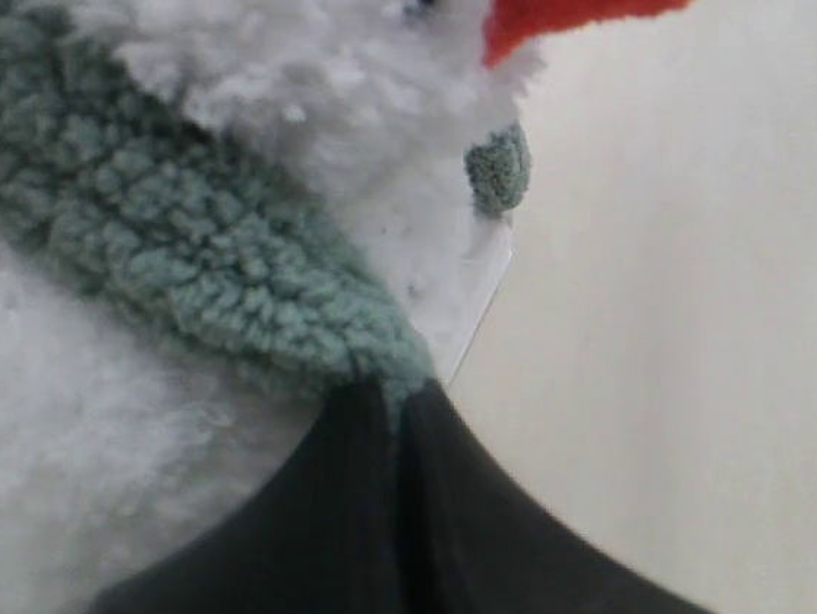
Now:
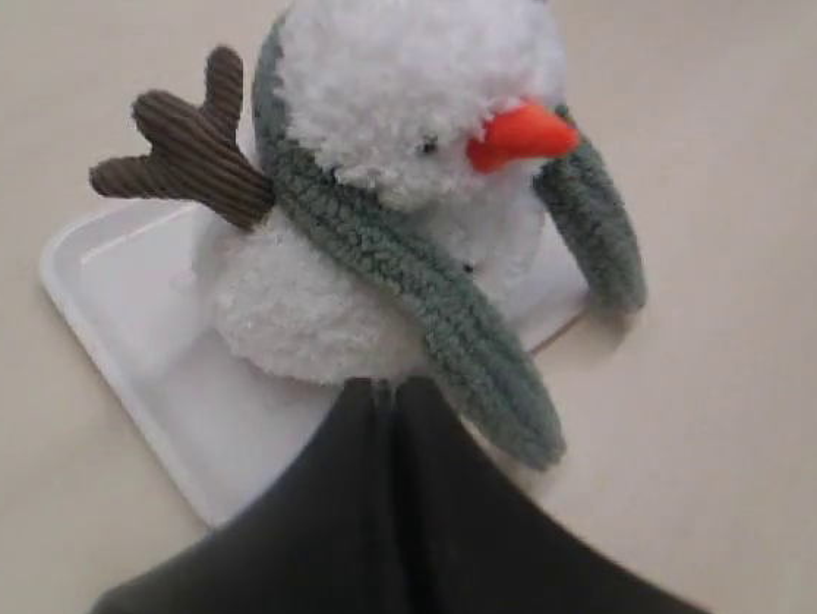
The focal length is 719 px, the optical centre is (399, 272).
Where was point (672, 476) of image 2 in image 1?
[701, 553]
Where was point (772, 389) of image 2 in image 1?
[741, 390]
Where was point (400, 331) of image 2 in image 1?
hidden
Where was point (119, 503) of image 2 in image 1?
out of view
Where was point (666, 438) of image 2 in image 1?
[670, 496]
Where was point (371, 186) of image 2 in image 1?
[290, 121]
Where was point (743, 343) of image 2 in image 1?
[687, 337]
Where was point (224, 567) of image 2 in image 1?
on the gripper
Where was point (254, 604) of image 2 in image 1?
on the gripper
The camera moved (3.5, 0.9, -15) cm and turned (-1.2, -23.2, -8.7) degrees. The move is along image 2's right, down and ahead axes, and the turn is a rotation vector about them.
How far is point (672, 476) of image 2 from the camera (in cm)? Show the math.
Match in image 1: (701, 553)
Lens distortion: small
With the camera's turn undone = (701, 553) rotated by (1.2, 23.2, 8.7) degrees = (1067, 699)
Disparity in x = 1067 - 672 = 395 px
Pixels from centre = 1067 - 399 = 668 px
Depth = (focal length * move right - pixels from centre * move ahead) / disparity = (719 * 3.5 - 668 * (-15)) / 395 = (2516.5 - (-10020)) / 395 = 12536.5 / 395 = 31.7 cm
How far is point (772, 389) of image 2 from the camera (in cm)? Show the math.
Match in image 1: (741, 390)
Lens distortion: small
With the camera's turn undone = (741, 390) rotated by (1.2, 23.2, 8.7) degrees = (1177, 509)
Disparity in x = 1177 - 772 = 405 px
Pixels from centre = 1177 - 399 = 778 px
Depth = (focal length * move right - pixels from centre * move ahead) / disparity = (719 * 3.5 - 778 * (-15)) / 405 = (2516.5 - (-11670)) / 405 = 14186.5 / 405 = 35.0 cm
